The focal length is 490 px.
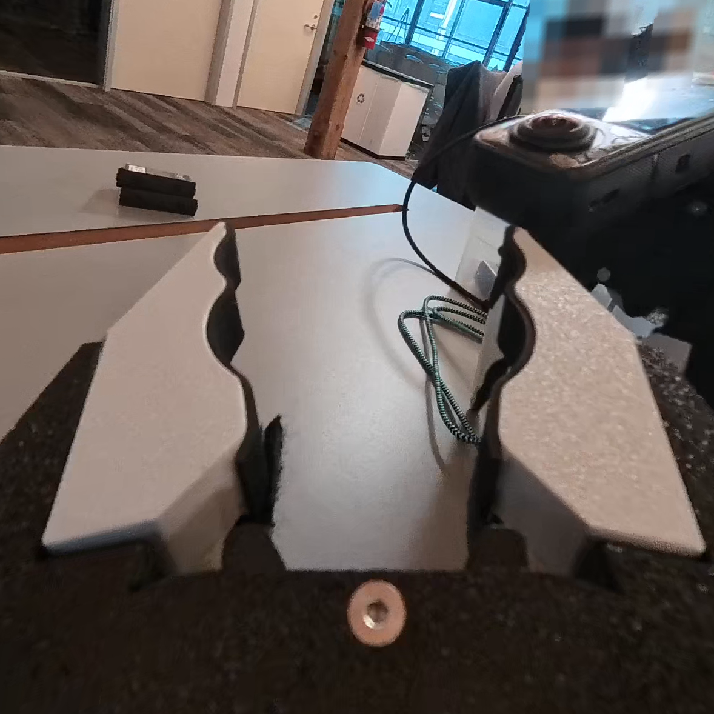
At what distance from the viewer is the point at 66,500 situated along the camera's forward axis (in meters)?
0.069

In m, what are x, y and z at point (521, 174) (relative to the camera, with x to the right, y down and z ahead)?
(0.047, -0.052, 0.128)

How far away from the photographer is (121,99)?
3.337 metres

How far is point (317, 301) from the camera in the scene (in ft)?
1.116

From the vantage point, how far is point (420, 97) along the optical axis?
14.078 ft

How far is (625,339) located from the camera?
9.0 cm

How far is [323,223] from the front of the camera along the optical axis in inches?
18.62

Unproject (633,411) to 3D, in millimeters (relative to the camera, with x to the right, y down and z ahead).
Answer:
(44, 7, 78)

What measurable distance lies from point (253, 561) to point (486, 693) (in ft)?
0.091

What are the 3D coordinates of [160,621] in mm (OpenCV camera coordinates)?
(-19, 25, 55)

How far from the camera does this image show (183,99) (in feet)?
12.858

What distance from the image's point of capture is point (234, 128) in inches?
142.85

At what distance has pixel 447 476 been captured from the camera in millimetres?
243
